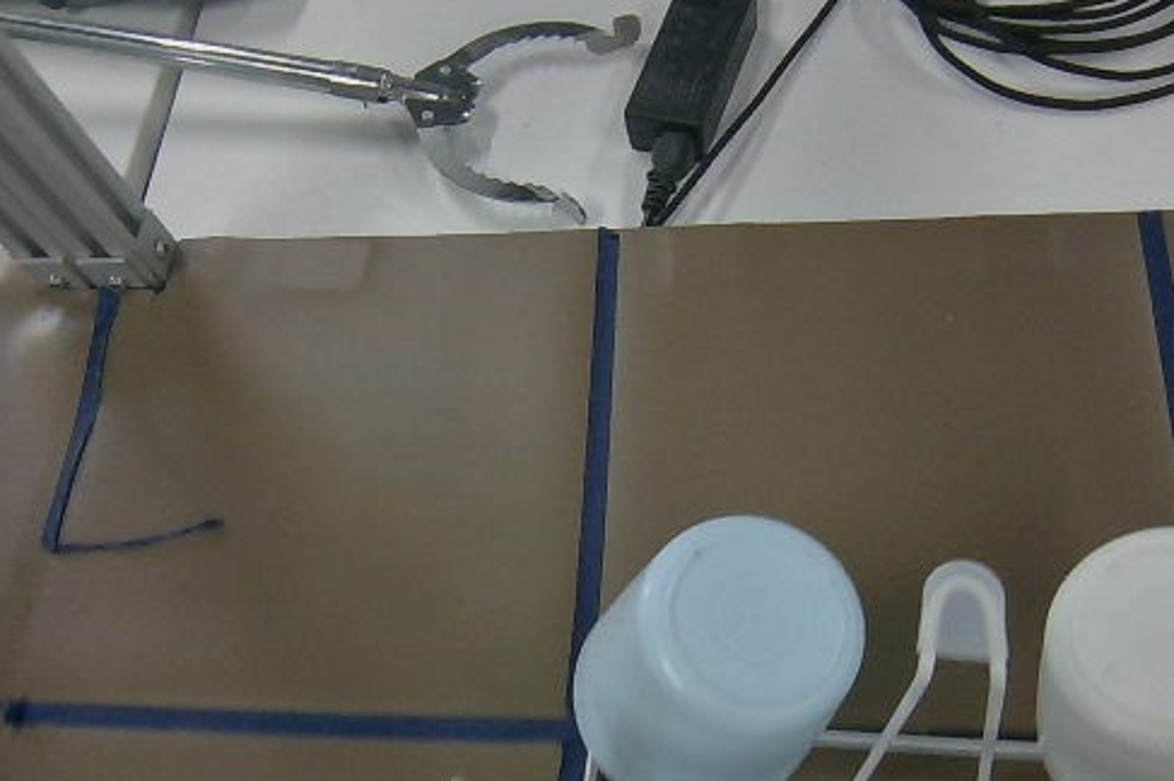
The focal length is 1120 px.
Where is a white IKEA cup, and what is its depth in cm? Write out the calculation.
Location: (714, 673)
Endpoints: (628, 589), (814, 741)
Size in pixels = √((814 − 628)² + (741 − 589)²) = 240 px
Actual size ≈ 6.0 cm
Depth = focal length × actual size ÷ size in pixels = 1120 × 6.0 ÷ 240 = 28.0 cm
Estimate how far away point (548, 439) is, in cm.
47.7
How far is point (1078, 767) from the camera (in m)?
0.294
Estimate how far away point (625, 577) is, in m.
0.450
